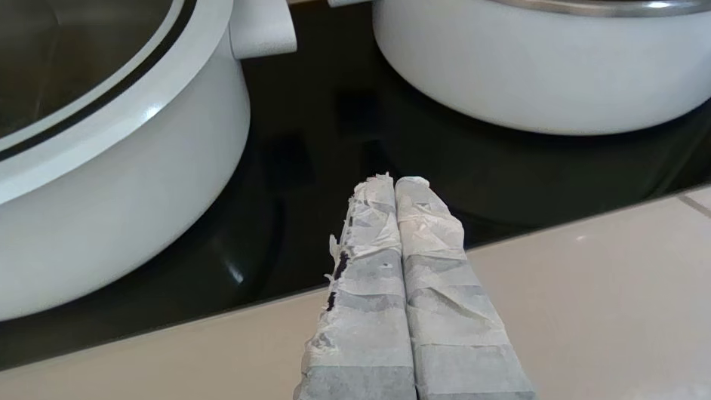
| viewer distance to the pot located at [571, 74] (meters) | 0.33 |
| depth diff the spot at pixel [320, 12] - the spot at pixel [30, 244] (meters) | 0.27 |
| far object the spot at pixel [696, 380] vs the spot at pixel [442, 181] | spot at pixel [442, 181] |
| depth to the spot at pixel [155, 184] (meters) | 0.27 |
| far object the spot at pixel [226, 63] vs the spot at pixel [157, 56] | spot at pixel [226, 63] |
